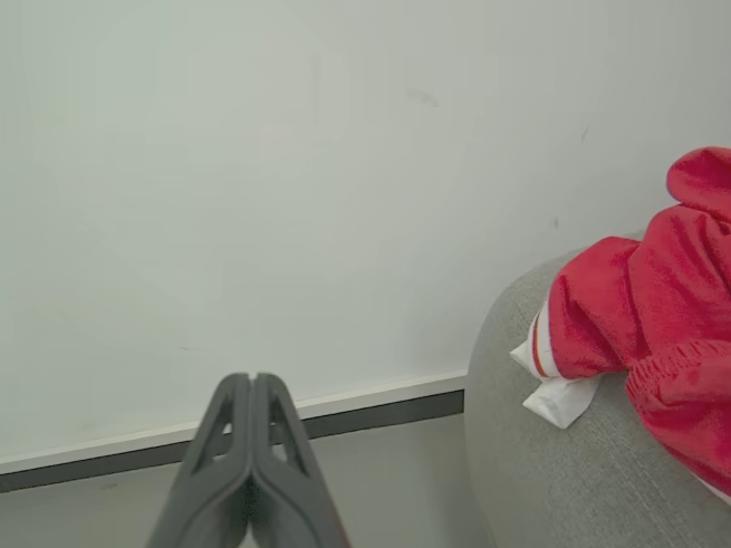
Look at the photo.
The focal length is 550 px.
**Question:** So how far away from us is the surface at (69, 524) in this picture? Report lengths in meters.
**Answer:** 0.699 metres

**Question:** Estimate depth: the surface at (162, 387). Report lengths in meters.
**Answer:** 0.727 metres

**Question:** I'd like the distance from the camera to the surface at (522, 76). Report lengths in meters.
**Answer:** 0.616 metres

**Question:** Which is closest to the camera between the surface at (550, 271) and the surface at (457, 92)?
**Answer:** the surface at (550, 271)

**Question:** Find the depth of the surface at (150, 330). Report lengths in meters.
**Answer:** 0.689 metres

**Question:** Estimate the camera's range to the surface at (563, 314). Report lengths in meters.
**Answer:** 0.316 metres

